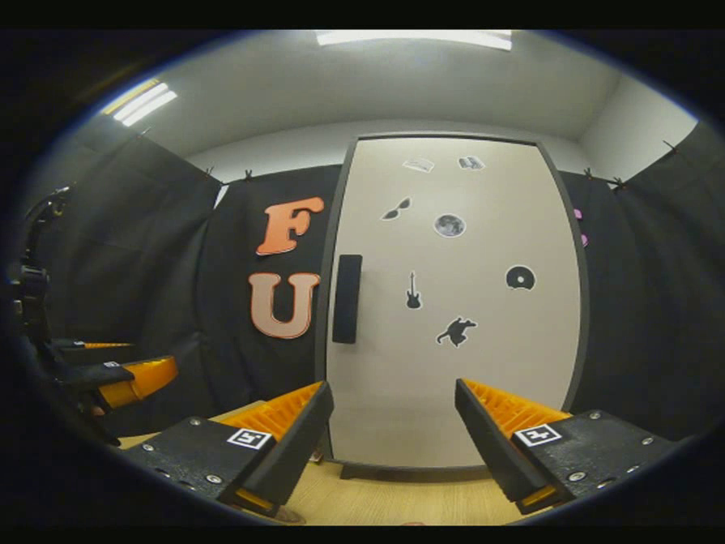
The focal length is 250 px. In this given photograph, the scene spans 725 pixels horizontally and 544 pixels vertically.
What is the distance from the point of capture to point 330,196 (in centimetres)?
98.8

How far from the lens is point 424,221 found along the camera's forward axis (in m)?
0.350

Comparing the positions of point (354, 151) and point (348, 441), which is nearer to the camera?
point (348, 441)

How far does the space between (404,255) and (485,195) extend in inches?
6.81

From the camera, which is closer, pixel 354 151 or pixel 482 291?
pixel 482 291

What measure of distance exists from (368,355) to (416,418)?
131 millimetres

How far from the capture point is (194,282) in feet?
2.721

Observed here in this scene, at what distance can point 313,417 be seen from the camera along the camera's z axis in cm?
10.5

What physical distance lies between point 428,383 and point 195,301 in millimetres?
945

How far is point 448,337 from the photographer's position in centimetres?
30.1

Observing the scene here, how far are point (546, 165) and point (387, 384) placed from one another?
1.663ft

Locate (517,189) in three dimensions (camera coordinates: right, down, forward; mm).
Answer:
(244, -164, 316)

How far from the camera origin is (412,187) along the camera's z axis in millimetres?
372

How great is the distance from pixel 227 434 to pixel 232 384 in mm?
1006

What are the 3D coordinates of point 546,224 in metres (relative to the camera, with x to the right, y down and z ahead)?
(0.276, -0.093, 0.288)

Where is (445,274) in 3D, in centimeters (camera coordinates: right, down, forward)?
(11.2, 0.2, 32.2)

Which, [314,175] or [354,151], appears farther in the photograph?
[314,175]

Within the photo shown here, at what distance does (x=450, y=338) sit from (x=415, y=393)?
0.102m

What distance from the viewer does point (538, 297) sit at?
0.892 feet

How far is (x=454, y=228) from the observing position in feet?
1.096

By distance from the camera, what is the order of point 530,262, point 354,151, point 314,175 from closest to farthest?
point 530,262 < point 354,151 < point 314,175

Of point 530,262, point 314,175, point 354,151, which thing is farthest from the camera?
point 314,175

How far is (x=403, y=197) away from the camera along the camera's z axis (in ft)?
1.219
